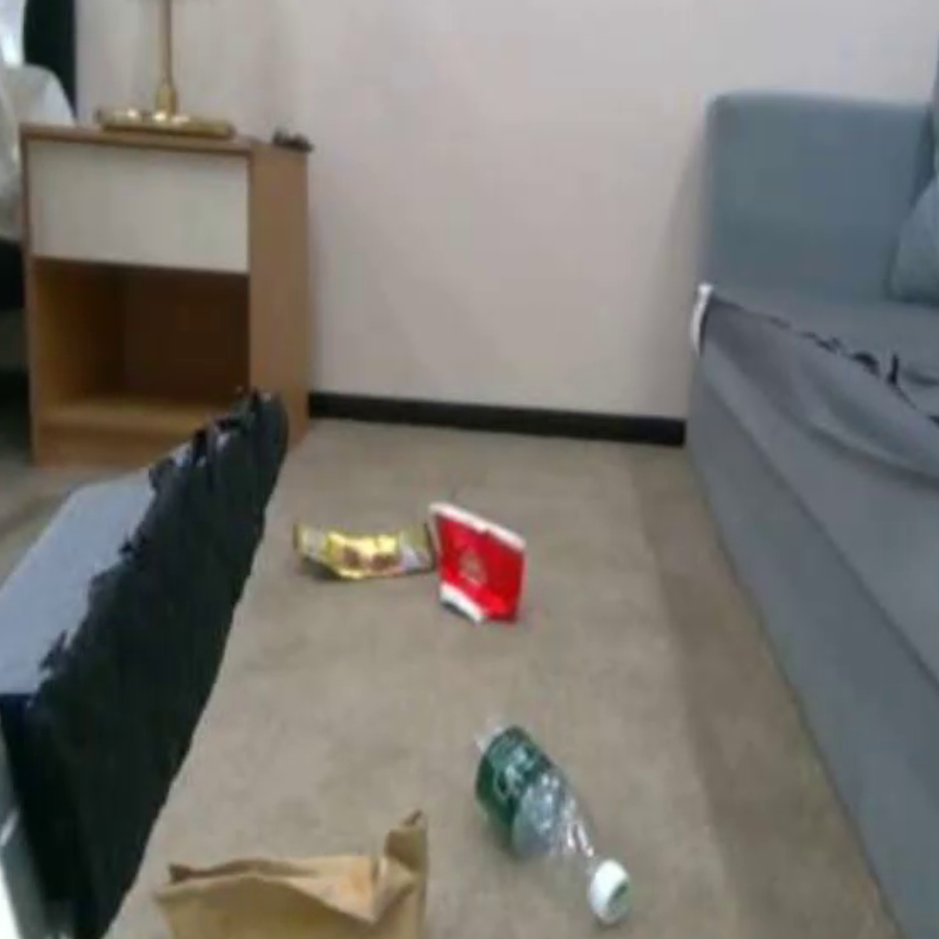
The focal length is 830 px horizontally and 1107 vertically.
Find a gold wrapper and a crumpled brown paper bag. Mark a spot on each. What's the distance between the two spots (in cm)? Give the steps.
Gold wrapper: pixel (362, 550), depth ≈ 119.0 cm
Crumpled brown paper bag: pixel (295, 899), depth ≈ 56.1 cm
Gap across the image ≈ 15.0 cm
Depth gap = 119.0 - 56.1 = 62.9 cm
Distance = √(gap across the image² + depth gap²) = √(15.0² + 62.9²) = 64.7 cm
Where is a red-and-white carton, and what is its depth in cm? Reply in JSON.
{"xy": [477, 560], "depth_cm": 108.9}
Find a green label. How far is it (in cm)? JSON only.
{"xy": [508, 775], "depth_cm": 69.3}
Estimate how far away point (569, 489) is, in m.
1.535
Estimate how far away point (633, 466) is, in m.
1.681
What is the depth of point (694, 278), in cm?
179.8
